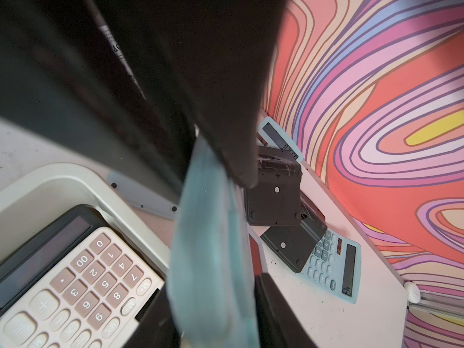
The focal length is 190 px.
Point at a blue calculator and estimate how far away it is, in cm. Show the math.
Location: (331, 268)
Edges: (313, 250), (360, 277)
Size in pixels = √((360 − 313)² + (277 − 250)²) = 54 px
Real size ≈ 10.9 cm
Distance from the camera = focal length × real size / size in pixels = 190 × 10.9 / 54 = 38.4 cm
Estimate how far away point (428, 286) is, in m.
0.524
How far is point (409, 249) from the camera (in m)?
0.494
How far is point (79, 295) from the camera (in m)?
0.195
